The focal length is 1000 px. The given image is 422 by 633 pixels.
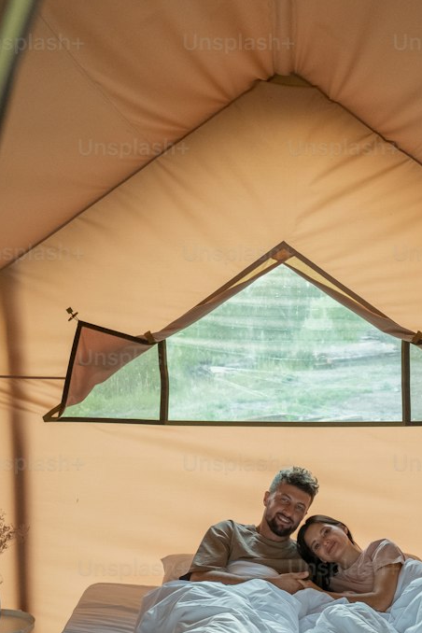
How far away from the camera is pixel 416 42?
2756 mm

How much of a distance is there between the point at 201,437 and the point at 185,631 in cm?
160

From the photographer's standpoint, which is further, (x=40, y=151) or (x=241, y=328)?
(x=241, y=328)

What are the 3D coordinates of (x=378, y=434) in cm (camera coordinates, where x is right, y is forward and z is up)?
(69, 411, -49)

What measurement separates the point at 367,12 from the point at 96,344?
1770 millimetres

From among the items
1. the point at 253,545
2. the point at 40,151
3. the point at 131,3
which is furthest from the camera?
the point at 253,545

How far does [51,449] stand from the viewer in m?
4.17

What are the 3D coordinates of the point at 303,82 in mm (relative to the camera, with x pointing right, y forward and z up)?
(382, 4167, 950)

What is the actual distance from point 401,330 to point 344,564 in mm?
1006

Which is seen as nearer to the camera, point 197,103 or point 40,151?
point 40,151

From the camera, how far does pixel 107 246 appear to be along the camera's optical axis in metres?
4.18

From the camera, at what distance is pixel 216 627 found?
2.53m

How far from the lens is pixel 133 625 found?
334 centimetres

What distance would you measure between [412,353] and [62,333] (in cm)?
144

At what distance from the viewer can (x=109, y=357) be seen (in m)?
4.06

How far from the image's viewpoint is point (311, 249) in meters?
4.17

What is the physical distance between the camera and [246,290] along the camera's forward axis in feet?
13.8

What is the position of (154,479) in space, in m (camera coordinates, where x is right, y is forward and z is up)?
(-0.23, 4.16, -0.68)

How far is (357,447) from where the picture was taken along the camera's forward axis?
13.5ft

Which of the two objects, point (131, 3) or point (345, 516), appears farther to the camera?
point (345, 516)

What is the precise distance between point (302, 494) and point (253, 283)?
0.94m

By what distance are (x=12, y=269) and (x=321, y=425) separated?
1410 mm

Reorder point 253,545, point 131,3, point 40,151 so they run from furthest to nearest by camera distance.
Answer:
point 253,545 > point 40,151 > point 131,3
